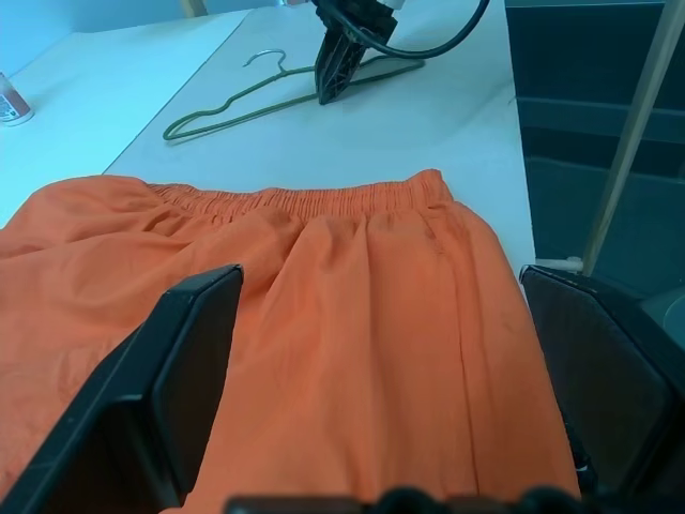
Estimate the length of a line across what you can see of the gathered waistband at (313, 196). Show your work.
True size ≈ 21.4 cm
Edges: (174, 204), (448, 189)
Size in the image = √((448 - 174)² + (204 - 189)²) = 274 px
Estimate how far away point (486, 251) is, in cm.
23.8
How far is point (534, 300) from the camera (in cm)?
9.9
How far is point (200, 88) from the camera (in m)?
0.527
